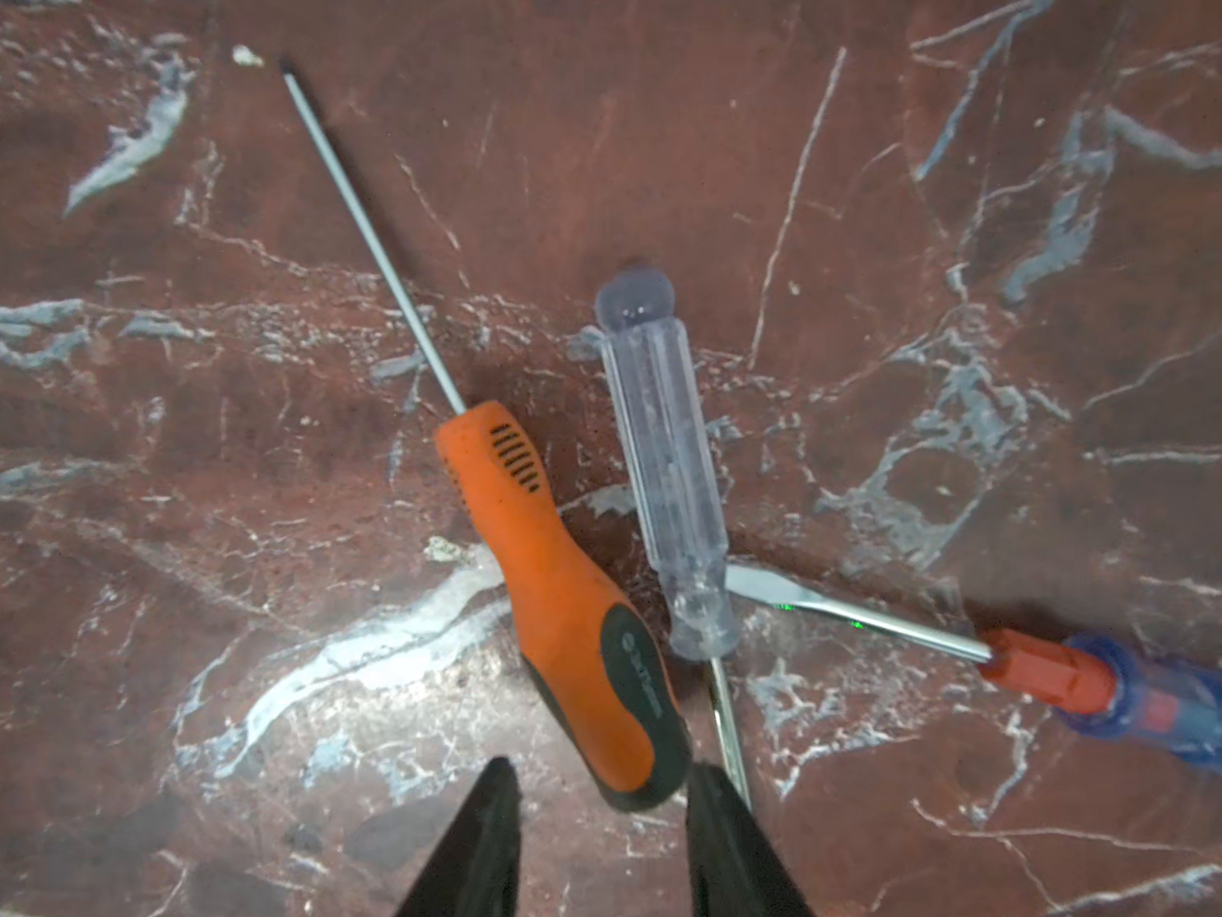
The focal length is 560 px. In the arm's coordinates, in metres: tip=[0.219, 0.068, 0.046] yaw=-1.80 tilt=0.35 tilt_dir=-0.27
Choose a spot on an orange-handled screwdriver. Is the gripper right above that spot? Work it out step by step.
Orange-handled screwdriver: at (588, 645)
Where the gripper would land: (601, 754)
Gap right in the picture ≈ -0.002 m
Gap up in the picture ≈ 0.019 m
Picture right, in the arm's axes = (cos(yaw), sin(yaw)) = (cos(-1.80), sin(-1.80)) = (-0.227, -0.974)
Picture up, in the arm's axes = (-sin(yaw), cos(yaw)) = (0.974, -0.227)
Move = gap right × picture right + gap up × picture up = -0.002 × (-0.227, -0.974) + 0.019 × (0.974, -0.227) = (0.019, -0.002) m
New position = tip + move = (0.219, 0.068) + (0.019, -0.002) = (0.238, 0.066) m
Length of the move = √(0.019² + (-0.002)²) = 0.019 m
Lined up (within 0.02 m)? 0.019 < 0.02, so yes
